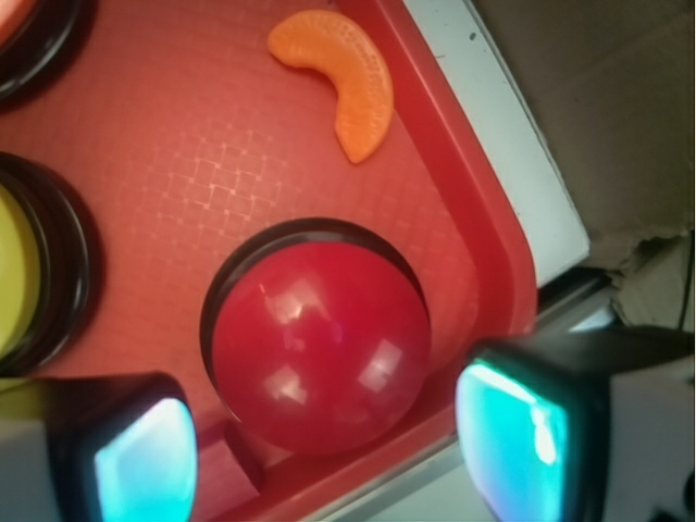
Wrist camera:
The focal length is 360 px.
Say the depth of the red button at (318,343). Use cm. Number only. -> 10.8
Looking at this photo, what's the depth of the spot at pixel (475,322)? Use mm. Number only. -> 157
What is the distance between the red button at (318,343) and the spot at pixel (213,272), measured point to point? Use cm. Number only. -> 5.8
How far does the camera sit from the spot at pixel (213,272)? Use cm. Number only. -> 14.2
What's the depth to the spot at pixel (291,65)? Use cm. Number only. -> 13.8
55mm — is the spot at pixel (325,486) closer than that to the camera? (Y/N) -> N
